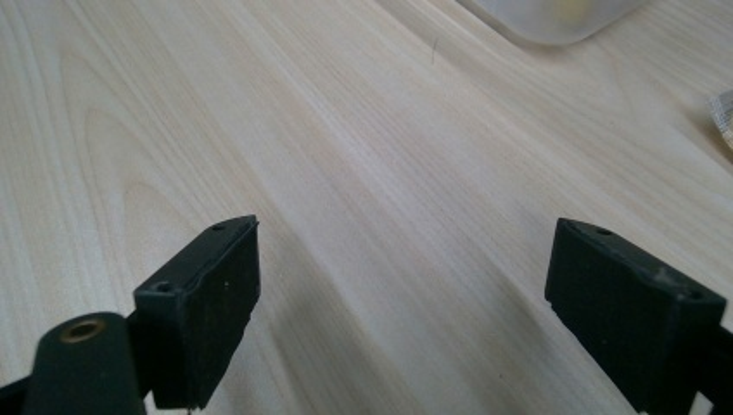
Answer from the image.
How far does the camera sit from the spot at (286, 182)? 0.131 m
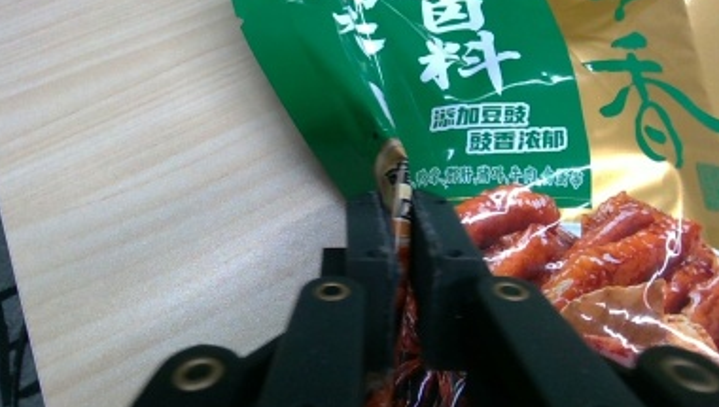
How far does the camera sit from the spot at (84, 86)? 0.143 m
